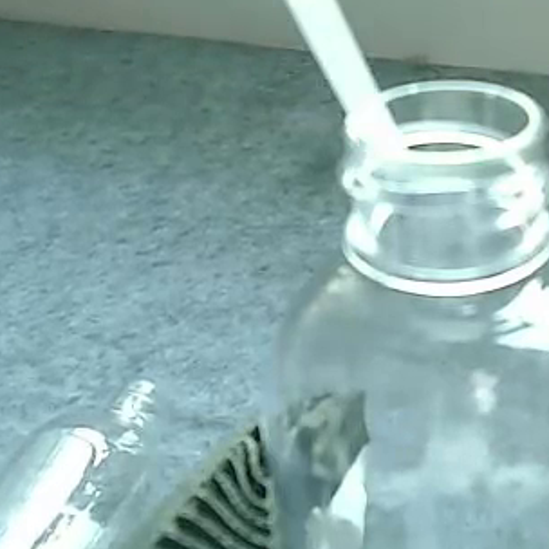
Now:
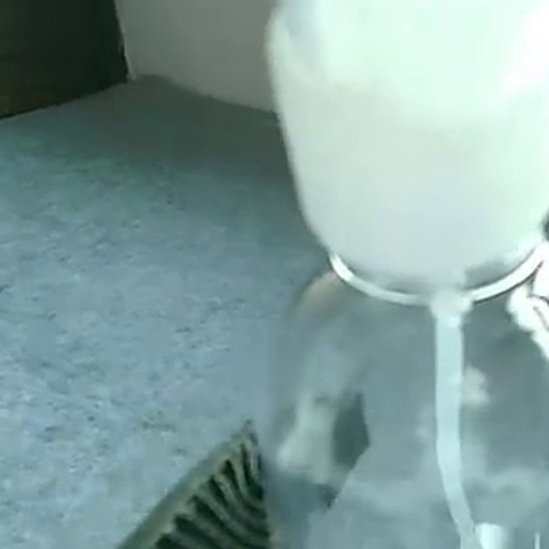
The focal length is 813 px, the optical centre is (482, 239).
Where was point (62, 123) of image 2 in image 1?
out of view
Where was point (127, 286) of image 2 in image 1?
out of view
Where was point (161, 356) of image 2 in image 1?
out of view
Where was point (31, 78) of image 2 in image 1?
out of view
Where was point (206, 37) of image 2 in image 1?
out of view
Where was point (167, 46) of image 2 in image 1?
out of view
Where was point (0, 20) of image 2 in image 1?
out of view
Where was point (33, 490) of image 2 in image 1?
out of view
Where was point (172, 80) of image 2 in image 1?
out of view
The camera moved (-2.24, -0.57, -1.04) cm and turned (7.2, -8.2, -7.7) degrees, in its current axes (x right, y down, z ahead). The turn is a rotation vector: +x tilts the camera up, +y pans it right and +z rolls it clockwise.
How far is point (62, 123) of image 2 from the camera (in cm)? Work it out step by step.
In image 1: out of view, so can't triangulate
Depth by eye ≈ 63.8 cm
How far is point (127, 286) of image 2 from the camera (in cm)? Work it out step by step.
In image 1: out of view, so can't triangulate
Depth by eye ≈ 41.0 cm
